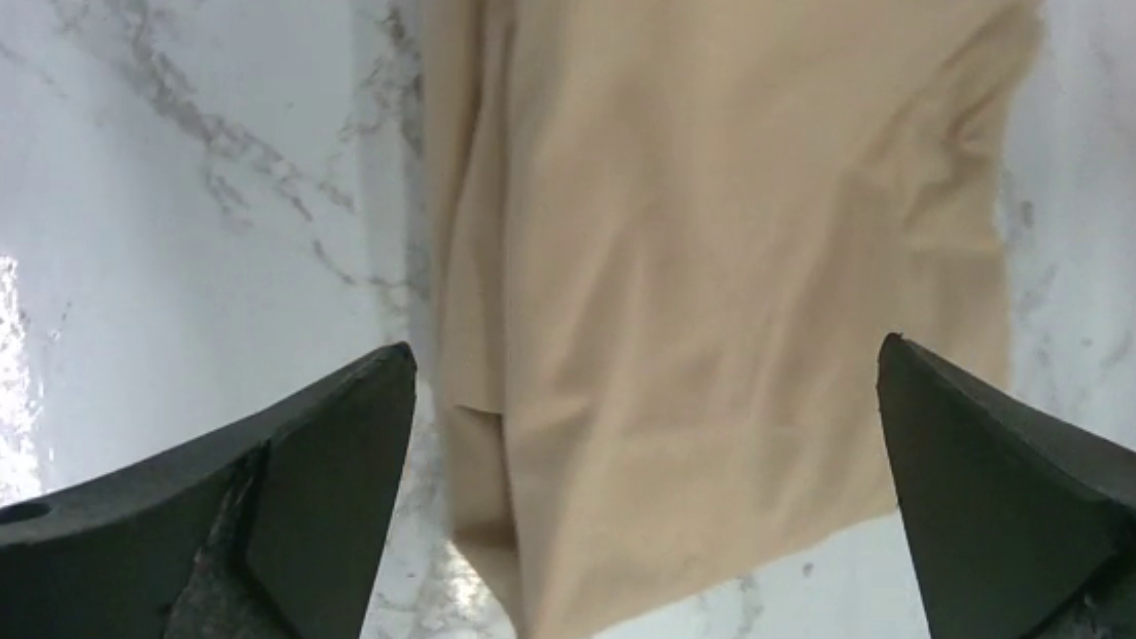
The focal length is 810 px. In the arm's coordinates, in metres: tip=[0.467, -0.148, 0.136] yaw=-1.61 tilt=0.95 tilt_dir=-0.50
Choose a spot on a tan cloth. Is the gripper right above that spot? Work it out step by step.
Tan cloth: pixel (715, 105)
Where the gripper would land: (463, 307)
Error right in the image ≈ 0.073 m
Error up in the image ≈ 0.060 m
Image right, in the arm's axes = (cos(yaw), sin(yaw)) = (cos(-1.61), sin(-1.61)) = (-0.039, -0.999)
Image up, in the arm's axes = (-sin(yaw), cos(yaw)) = (0.999, -0.039)
Move = error right · image right + error up · image up = 0.073 · (-0.039, -0.999) + 0.060 · (0.999, -0.039) = (0.057, -0.075) m
New position = tip + move = (0.467, -0.148) + (0.057, -0.075) = (0.524, -0.223) m
Distance to move = √(0.057² + (-0.075)²) = 0.094 m
Lined up (within 0.02 m)? 0.094 ≥ 0.02, so no
